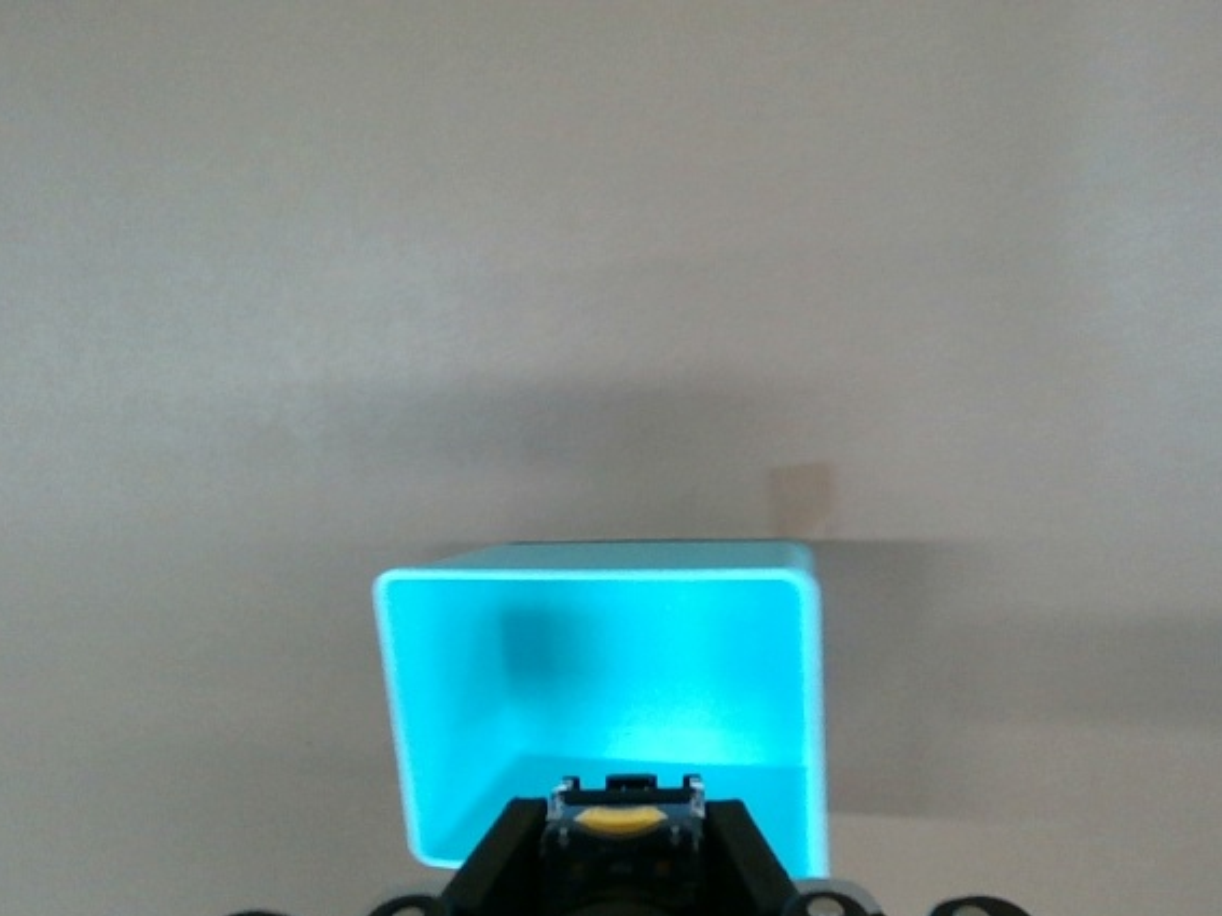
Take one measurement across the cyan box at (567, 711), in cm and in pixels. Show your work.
Physical span ≈ 14.1 cm
Opposite edges: (390, 714), (821, 707)
Apparent span = √((821 − 390)² + (714 − 707)²) = 431 px
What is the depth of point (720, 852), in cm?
13.6
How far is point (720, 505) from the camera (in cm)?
31.0
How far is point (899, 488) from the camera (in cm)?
29.6
